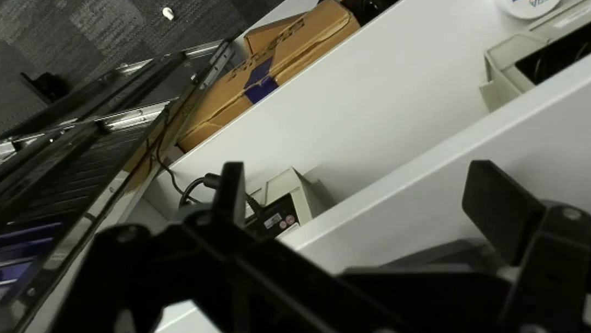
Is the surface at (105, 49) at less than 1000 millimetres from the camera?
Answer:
no
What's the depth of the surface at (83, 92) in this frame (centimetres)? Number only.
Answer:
112.7
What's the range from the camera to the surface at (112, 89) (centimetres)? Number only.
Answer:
105.1
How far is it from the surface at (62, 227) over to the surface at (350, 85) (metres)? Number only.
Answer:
0.353
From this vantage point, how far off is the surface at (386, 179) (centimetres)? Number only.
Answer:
19.9
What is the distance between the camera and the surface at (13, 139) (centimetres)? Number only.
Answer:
77.6
